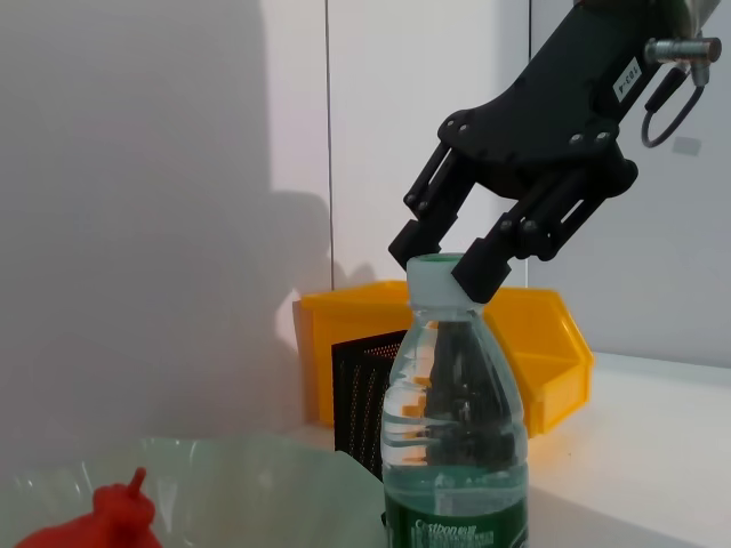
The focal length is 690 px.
Depth ordering question: the point at (x=703, y=285) in front of the point at (x=39, y=287) relative to the camera? -> Nope
For this photo, is the point at (x=364, y=161) or the white wall at (x=173, y=172) closer to the camera? -> That's the white wall at (x=173, y=172).
Depth reading at the point at (x=74, y=133)? -> I'd say 18.0 inches.
